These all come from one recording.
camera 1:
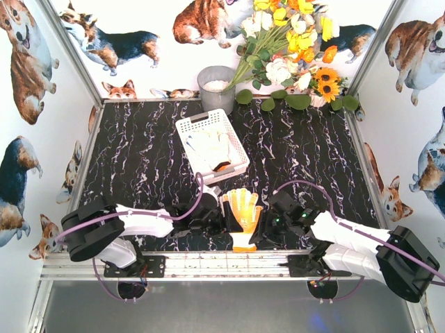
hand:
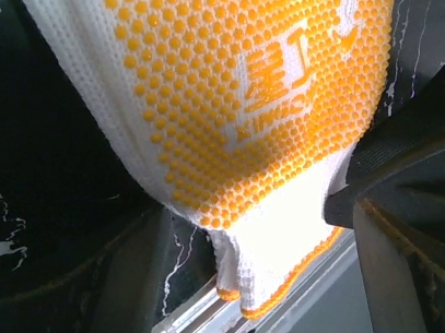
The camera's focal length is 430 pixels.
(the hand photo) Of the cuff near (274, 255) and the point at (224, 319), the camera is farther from the point at (224, 319).
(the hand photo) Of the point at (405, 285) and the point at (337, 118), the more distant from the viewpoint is the point at (337, 118).
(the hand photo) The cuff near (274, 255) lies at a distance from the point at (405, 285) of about 0.085 m.
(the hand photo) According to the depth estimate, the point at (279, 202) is 0.164 m from the camera.
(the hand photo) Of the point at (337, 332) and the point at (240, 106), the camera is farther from the point at (337, 332).
